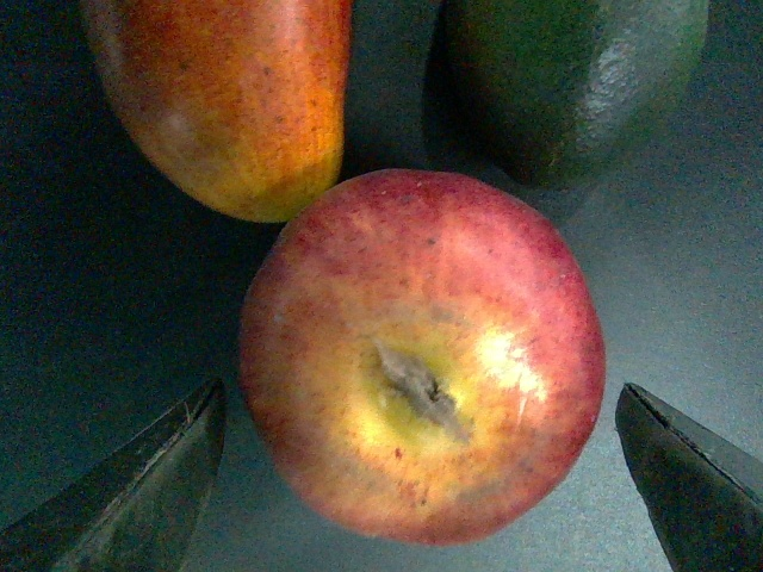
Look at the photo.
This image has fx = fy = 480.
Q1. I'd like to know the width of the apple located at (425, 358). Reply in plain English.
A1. Measured across, the apple located at (425, 358) comes to 65 mm.

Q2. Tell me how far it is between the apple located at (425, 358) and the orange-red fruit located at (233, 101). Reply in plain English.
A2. distance from the apple located at (425, 358) to the orange-red fruit located at (233, 101) is roughly 67 mm

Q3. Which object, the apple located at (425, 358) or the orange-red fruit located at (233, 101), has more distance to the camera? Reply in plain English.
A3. Seen from the camera, of the apple located at (425, 358) and the orange-red fruit located at (233, 101) the further one is the orange-red fruit.

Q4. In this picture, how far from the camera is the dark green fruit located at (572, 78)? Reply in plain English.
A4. The depth at the dark green fruit located at (572, 78) is 99 mm.

